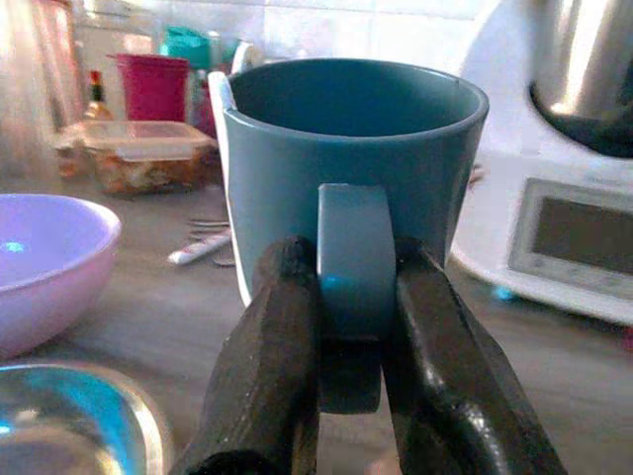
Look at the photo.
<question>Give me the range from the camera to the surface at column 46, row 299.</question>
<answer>20.7 cm.</answer>
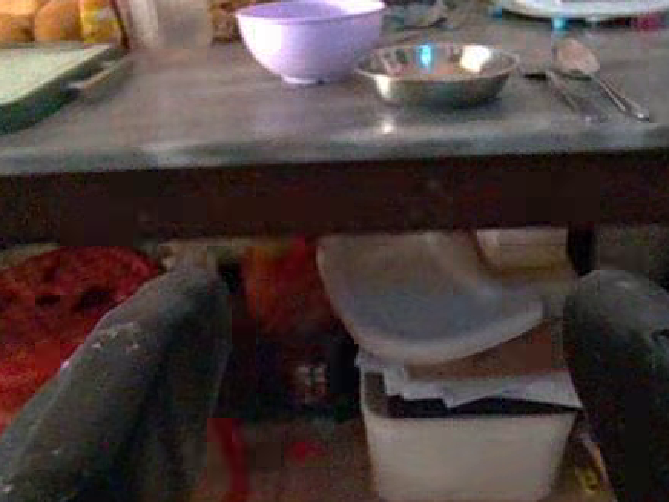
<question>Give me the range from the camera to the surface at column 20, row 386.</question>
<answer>68.3 cm.</answer>
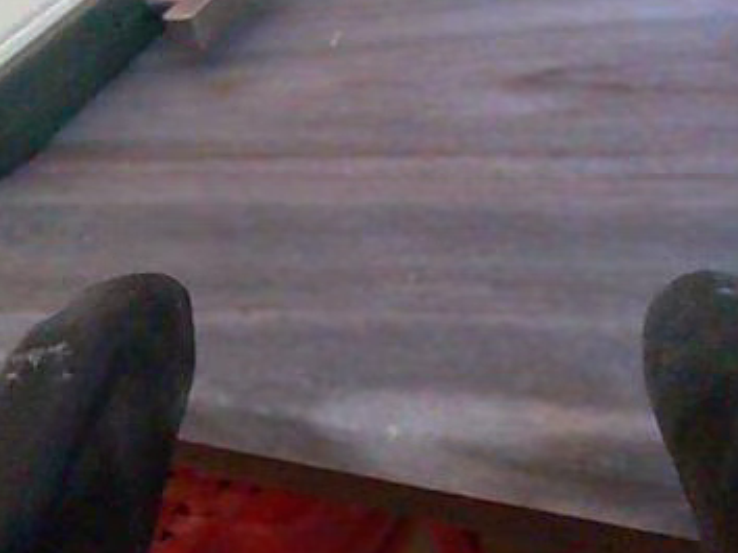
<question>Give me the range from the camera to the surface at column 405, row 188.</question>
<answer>18.4 cm.</answer>
